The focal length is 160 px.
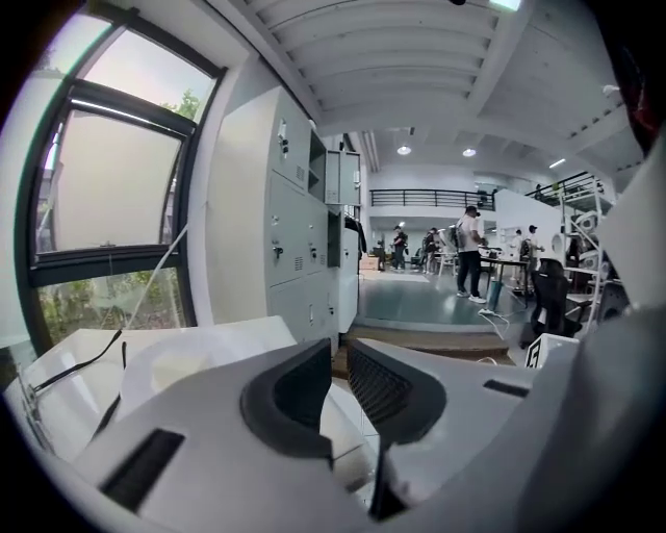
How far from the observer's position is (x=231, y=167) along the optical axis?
55.2cm

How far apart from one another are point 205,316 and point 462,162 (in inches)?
273.98

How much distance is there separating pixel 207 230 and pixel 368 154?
5.836 m

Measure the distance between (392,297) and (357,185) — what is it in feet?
6.734

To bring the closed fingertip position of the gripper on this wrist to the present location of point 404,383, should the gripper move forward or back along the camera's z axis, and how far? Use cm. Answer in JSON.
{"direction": "back", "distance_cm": 5.7}

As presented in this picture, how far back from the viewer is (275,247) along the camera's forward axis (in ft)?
1.897

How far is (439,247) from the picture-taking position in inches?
169.98

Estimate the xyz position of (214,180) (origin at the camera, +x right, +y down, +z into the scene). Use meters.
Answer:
(-0.581, -0.396, 0.596)

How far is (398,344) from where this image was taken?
53.19 inches

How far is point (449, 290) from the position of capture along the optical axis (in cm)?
272.3

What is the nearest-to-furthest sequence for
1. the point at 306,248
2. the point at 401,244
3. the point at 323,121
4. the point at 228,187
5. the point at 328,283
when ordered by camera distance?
the point at 228,187
the point at 306,248
the point at 328,283
the point at 323,121
the point at 401,244

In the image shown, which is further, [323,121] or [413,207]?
[413,207]

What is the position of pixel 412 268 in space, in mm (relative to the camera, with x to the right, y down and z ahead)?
(2519, 177, 4824)

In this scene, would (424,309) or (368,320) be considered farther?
(424,309)

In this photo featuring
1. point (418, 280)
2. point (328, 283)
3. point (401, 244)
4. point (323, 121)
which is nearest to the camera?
point (328, 283)

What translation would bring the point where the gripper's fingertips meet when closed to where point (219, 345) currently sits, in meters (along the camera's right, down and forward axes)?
(-0.144, 0.043, 0.036)

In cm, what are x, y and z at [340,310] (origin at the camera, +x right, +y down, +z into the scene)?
(5.0, 44.2, 140.3)

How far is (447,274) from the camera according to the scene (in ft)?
13.914

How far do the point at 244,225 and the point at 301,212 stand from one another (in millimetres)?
287

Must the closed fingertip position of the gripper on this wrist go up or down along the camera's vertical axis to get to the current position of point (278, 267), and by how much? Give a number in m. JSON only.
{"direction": "up", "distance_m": 0.036}

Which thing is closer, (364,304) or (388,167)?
(364,304)

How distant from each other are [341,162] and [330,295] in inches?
38.58

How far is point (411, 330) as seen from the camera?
1.583 m

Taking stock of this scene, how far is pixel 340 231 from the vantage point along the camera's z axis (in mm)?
1093

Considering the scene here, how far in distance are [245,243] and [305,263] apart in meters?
0.329

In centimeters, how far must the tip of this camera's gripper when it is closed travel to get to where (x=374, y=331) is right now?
170.3

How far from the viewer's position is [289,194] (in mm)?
638
